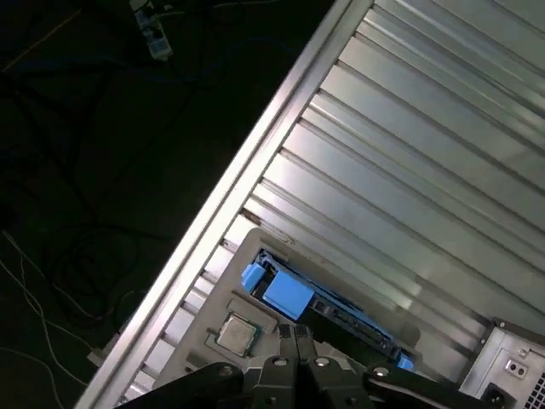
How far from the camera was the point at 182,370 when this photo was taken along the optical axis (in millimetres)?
344

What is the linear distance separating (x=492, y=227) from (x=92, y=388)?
473mm

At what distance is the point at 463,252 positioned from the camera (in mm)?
374

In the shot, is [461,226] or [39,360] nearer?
[461,226]

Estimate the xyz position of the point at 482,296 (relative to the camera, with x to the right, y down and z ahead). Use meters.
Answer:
(0.235, 0.098, 0.373)

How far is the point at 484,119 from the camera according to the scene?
382 millimetres

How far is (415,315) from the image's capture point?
37.0 centimetres

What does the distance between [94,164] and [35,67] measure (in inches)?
15.67

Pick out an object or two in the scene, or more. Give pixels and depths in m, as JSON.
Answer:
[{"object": "processor chip", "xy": [237, 335], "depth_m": 0.343}, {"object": "disk", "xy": [328, 314], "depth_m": 0.213}]

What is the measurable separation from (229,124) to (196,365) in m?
0.99

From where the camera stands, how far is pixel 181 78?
47.64 inches

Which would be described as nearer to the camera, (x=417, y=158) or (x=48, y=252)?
(x=417, y=158)

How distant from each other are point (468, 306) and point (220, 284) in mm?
276

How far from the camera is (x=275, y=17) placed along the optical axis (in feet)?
4.05

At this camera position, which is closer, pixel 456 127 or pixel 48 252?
pixel 456 127

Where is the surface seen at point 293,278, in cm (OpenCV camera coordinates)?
(1.3, 4.3, 21.1)

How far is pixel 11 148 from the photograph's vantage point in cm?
117.9

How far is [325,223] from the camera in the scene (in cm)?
37.3
